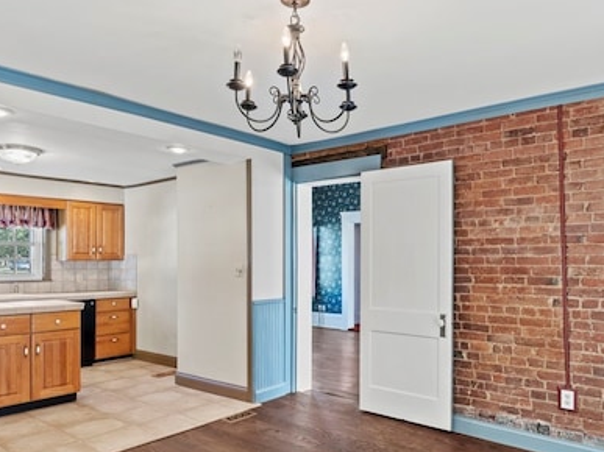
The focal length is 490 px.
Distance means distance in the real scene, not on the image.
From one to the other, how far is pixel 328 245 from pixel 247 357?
5.23 metres

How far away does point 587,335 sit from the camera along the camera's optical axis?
312 centimetres

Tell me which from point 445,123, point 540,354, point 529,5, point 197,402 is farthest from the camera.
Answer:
point 197,402

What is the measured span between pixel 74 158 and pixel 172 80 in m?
2.59

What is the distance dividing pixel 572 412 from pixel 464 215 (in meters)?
1.62

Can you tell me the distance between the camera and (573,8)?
2.24 metres

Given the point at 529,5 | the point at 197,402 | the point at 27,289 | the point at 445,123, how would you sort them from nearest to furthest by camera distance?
the point at 529,5 → the point at 445,123 → the point at 197,402 → the point at 27,289

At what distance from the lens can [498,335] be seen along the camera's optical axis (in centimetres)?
354

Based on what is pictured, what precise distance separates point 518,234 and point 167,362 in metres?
4.71

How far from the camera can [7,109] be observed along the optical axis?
3438mm

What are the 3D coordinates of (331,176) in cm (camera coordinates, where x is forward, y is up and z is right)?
(481, 47, 30)

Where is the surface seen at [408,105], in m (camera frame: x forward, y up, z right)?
(3.70, 0.90, 0.81)

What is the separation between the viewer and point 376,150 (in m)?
4.45

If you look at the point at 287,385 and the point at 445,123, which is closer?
the point at 445,123

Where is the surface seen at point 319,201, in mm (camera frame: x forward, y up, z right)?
(9969, 468, 377)

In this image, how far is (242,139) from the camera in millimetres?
4584

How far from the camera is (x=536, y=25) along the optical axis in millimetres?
2416

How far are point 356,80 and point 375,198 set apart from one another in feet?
4.19

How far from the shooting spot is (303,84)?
10.8ft

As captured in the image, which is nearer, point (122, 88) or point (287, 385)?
point (122, 88)

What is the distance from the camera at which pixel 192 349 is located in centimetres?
528

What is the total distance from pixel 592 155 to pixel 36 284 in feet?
21.9

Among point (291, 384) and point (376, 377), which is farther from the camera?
point (291, 384)
